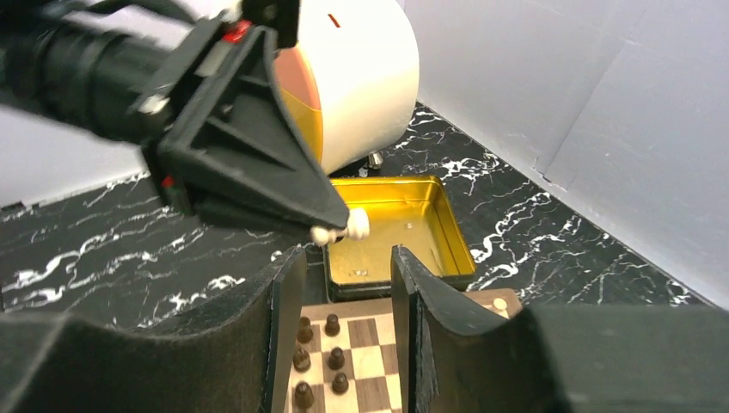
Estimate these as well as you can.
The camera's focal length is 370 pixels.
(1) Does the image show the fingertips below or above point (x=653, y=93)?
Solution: Below
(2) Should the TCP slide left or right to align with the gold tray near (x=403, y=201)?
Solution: Right
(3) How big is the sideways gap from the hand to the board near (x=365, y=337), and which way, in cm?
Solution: Right 1 cm
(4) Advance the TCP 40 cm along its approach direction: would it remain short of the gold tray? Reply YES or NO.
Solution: NO
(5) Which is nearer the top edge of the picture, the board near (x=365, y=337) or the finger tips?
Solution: The finger tips
